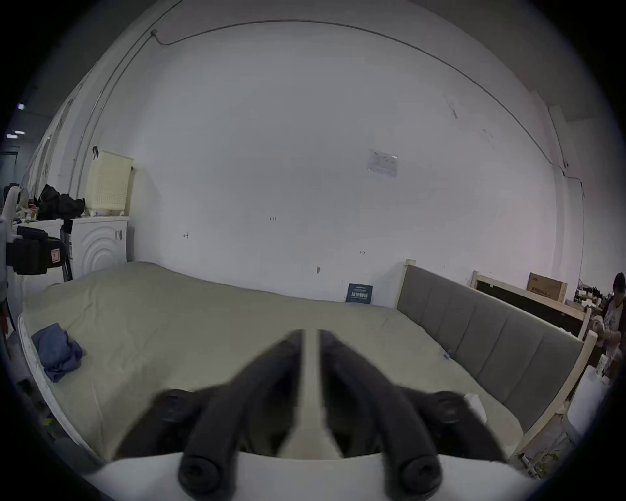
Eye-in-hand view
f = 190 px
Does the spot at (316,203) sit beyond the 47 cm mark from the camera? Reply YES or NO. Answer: YES
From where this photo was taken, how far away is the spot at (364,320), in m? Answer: 0.918 m
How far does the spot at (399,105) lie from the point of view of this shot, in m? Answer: 1.091 m
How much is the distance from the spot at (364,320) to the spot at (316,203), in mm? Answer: 764 mm
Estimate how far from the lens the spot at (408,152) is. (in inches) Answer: 45.1 in
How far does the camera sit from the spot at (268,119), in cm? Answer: 107.9 cm
